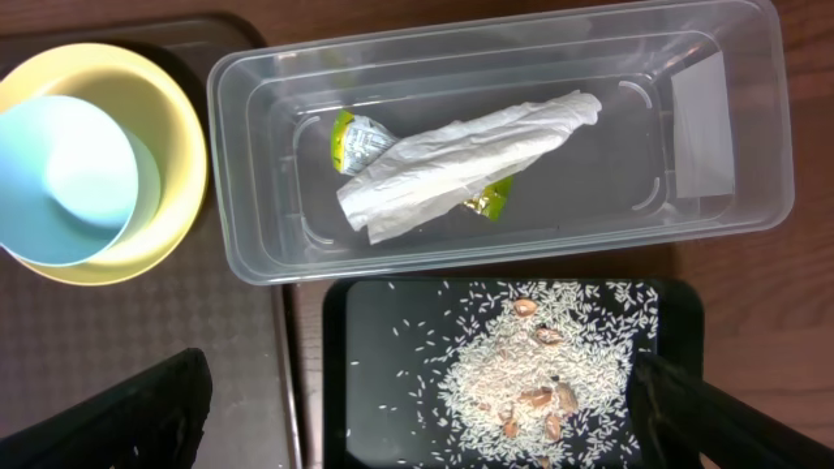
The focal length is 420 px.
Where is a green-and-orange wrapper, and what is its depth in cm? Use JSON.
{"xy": [355, 134], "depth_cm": 31.0}
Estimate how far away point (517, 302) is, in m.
0.34
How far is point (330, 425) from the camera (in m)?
0.34
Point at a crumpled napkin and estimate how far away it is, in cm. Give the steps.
Location: (455, 149)
Opposite edges: (345, 215), (588, 93)
Size in pixels = √((588 - 345)² + (215 - 93)²) = 272 px
Real size ≈ 19.8 cm
Distance from the camera = focal length × real size / size in pixels = 420 × 19.8 / 272 = 30.6 cm
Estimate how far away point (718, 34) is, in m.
0.26
